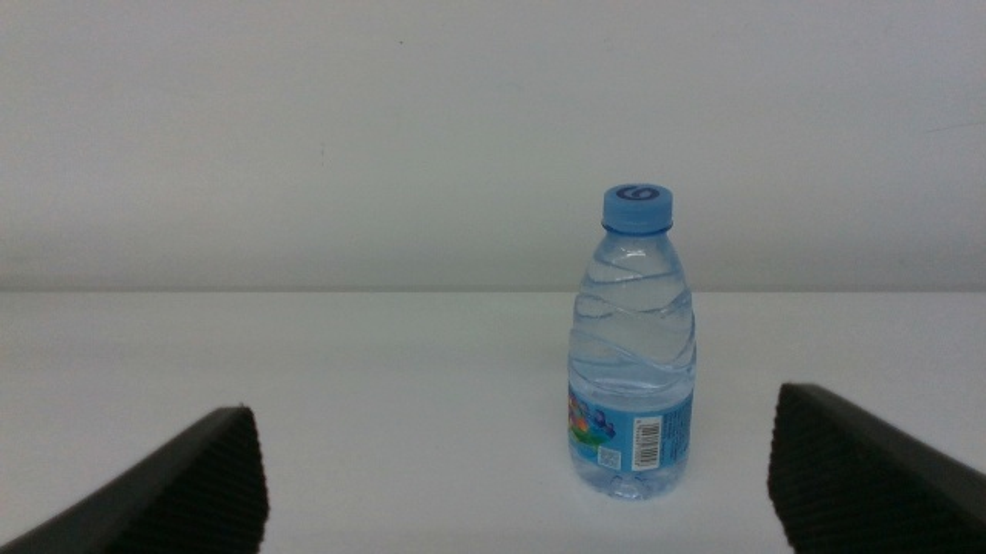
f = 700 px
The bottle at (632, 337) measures 6 cm across.
